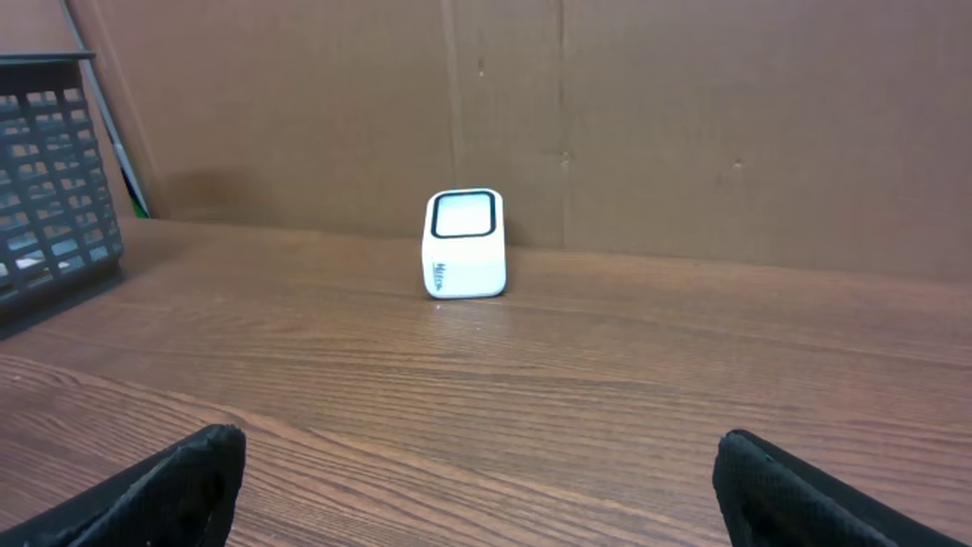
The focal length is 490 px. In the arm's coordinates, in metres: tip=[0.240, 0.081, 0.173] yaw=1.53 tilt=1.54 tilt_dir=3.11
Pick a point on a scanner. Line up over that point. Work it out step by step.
Scanner: pixel (467, 245)
Spot straight below the gripper: below the image
Offset right in the image ≈ -0.030 m
Offset up in the image ≈ 0.415 m
Image right, in the arm's axes = (cos(yaw), sin(yaw)) = (cos(1.53), sin(1.53)) = (0.041, 0.999)
Image up, in the arm's axes = (-sin(yaw), cos(yaw)) = (-0.999, 0.041)
Move = offset right · image right + offset up · image up = -0.030 · (0.041, 0.999) + 0.415 · (-0.999, 0.041) = (-0.416, -0.013) m
Goal = tip + move = (0.240, 0.081) + (-0.416, -0.013) = (-0.176, 0.068) m
Distance to move = √((-0.416)² + (-0.013)²) = 0.416 m
Lined up before the move (within 0.02 m)? 0.416 ≥ 0.02, so no
